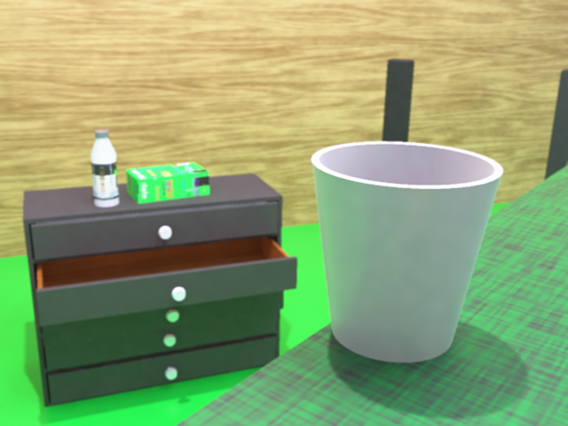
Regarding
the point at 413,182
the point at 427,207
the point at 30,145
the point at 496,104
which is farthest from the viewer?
the point at 496,104

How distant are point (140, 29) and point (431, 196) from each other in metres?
2.187

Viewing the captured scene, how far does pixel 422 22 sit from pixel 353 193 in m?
2.569

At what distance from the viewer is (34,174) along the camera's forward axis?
7.502ft

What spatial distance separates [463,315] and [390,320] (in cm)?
7.3

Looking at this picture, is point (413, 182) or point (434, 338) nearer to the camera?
point (434, 338)

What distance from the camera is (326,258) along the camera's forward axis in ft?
0.977

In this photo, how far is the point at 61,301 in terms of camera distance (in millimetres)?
1283

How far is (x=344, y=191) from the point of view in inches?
10.48

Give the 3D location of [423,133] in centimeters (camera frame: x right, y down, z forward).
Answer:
(61.7, -35.1, 281.8)

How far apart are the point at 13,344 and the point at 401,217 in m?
1.736

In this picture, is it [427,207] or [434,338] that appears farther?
[434,338]

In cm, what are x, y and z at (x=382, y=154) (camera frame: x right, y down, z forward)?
(5.1, -3.0, 33.0)

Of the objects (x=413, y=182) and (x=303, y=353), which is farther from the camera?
(x=413, y=182)

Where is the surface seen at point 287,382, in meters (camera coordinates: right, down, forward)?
(0.002, 0.073, 0.275)

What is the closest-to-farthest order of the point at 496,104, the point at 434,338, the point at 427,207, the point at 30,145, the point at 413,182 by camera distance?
the point at 427,207 → the point at 434,338 → the point at 413,182 → the point at 30,145 → the point at 496,104

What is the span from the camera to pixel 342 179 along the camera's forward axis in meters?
0.265

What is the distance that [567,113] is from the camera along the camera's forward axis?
1.967m

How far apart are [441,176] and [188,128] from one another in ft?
7.152

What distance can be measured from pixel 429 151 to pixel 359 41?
7.736 ft

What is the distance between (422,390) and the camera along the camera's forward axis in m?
0.270

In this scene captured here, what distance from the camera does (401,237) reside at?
0.860 ft

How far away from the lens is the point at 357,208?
10.43 inches
